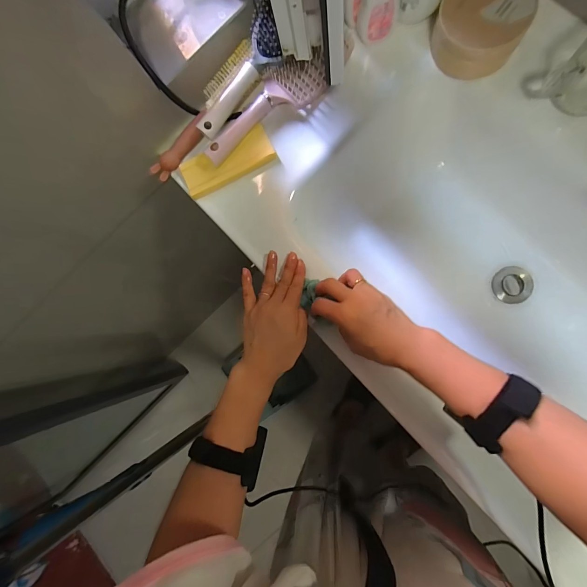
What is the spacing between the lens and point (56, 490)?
133.7cm

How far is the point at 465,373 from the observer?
29.8cm

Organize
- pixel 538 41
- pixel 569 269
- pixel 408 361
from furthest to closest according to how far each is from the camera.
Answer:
pixel 569 269 > pixel 538 41 > pixel 408 361

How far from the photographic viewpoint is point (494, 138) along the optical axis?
1.559 ft

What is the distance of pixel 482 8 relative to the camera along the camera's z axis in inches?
15.16

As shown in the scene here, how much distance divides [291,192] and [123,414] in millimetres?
1504

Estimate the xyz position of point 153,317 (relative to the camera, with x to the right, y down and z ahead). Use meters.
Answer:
(-0.454, 0.078, 1.070)

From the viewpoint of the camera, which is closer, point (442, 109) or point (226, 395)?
point (226, 395)

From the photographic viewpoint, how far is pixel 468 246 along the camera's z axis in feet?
1.736

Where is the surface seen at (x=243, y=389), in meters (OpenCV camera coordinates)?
(-0.055, 0.106, 0.362)

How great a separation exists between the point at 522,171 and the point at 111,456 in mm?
1474

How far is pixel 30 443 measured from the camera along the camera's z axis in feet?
4.239

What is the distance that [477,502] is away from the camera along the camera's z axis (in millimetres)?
395

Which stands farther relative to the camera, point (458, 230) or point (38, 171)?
point (38, 171)

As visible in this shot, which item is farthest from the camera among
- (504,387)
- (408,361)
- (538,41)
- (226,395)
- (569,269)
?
(569,269)

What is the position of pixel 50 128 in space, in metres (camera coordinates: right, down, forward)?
(-0.513, -0.347, 0.696)

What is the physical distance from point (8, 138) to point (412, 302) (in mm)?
803

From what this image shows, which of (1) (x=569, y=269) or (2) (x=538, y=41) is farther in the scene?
(1) (x=569, y=269)

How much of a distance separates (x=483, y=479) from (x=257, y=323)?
326 millimetres

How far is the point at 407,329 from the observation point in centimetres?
34.7

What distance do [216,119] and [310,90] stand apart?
133 mm

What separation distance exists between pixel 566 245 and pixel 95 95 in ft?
3.114

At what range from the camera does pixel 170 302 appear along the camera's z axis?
1096 mm
